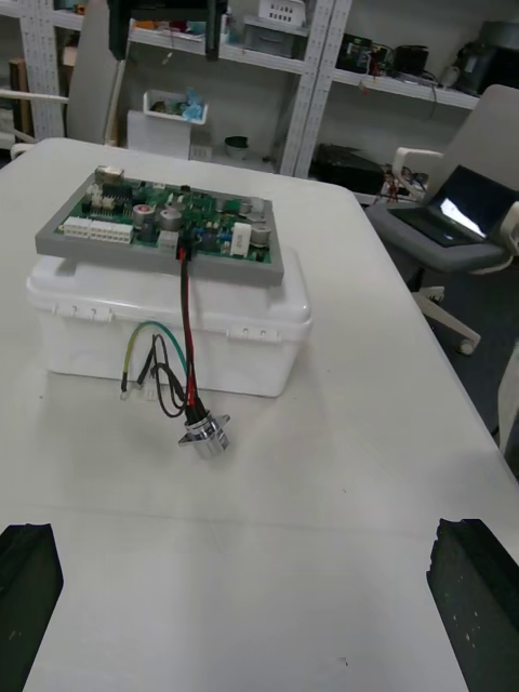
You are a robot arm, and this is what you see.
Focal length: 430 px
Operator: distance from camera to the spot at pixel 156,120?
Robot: 2.56 m
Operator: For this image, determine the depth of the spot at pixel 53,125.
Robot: 2.46 m
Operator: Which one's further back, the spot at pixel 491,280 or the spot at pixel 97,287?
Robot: the spot at pixel 491,280
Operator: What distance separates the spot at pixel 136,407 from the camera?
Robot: 0.41 m
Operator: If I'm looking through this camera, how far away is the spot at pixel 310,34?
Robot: 2.30 m
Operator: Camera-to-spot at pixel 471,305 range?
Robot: 2.40 m
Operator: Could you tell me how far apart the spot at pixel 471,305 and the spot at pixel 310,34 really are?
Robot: 1.75 m
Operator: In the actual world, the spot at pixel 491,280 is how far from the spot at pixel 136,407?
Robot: 2.89 m
